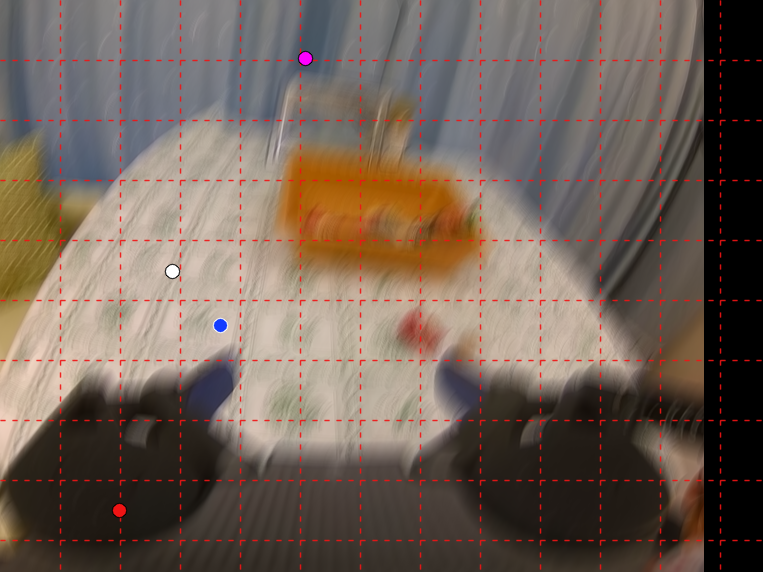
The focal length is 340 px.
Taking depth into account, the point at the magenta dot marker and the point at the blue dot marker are 73 centimeters apart.
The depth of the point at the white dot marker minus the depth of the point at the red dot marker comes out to 33 centimeters.
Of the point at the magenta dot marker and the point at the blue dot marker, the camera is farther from the point at the magenta dot marker.
